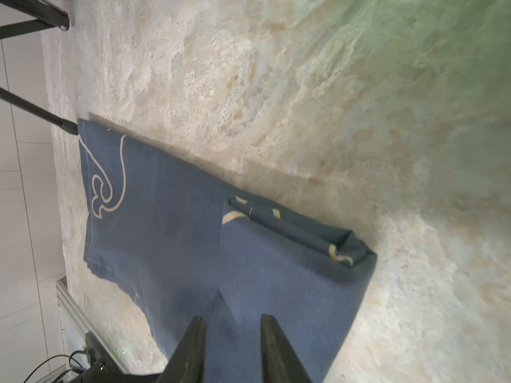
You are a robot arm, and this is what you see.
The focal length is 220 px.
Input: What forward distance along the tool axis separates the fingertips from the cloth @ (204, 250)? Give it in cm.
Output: 10.7cm from the fingertips.
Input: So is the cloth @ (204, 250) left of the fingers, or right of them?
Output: Left.
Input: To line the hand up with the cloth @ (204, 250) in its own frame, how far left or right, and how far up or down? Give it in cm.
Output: Shift 3.2cm left and 5.1cm down.
